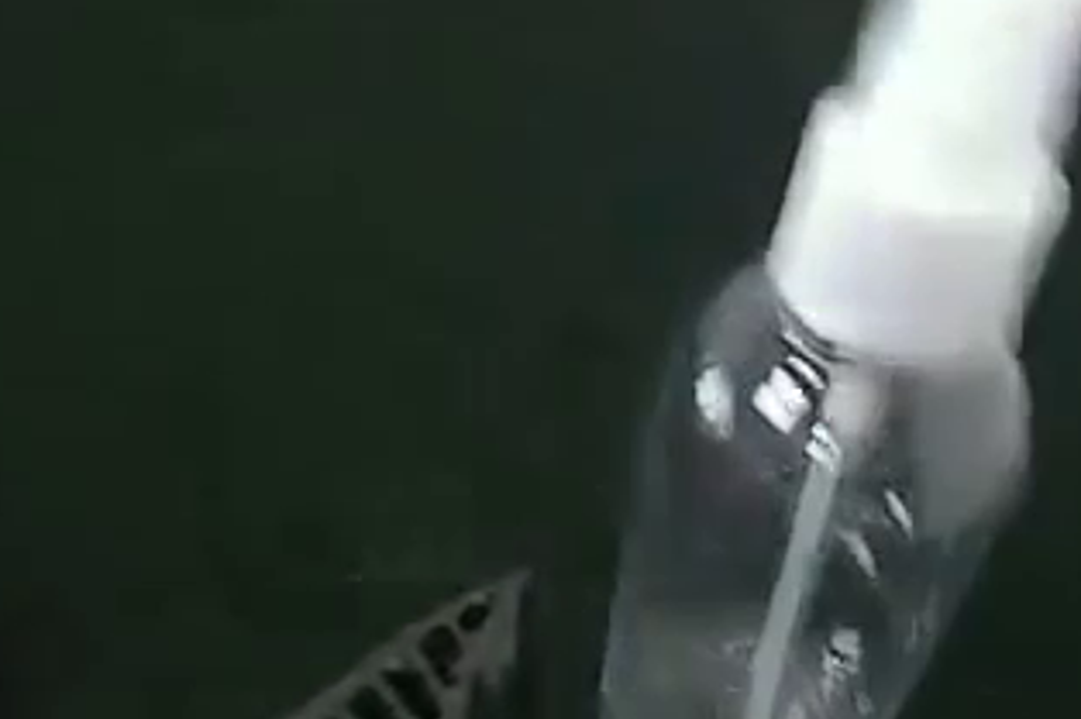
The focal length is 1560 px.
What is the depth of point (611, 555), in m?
0.246
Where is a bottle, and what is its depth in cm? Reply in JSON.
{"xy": [834, 452], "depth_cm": 15.2}
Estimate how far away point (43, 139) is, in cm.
28.3
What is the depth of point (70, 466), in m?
0.244
